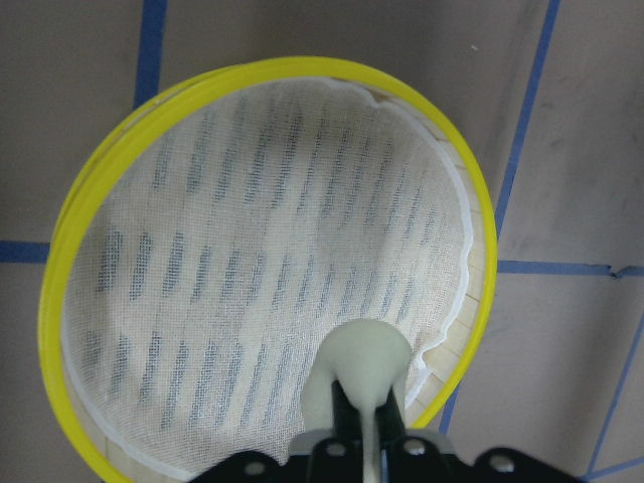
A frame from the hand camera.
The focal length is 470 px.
The spot at pixel <405, 45> is it farther from camera than the spot at pixel <495, 415>? Reply YES or NO. NO
The spot at pixel <132, 345> is it farther from camera than the spot at pixel <524, 161>? Reply YES or NO. NO
The spot at pixel <186, 242> is it farther from camera than the spot at pixel <540, 183>? Reply YES or NO. NO
what is distance of the spot at pixel <197, 403> to the camera about 24.0 cm
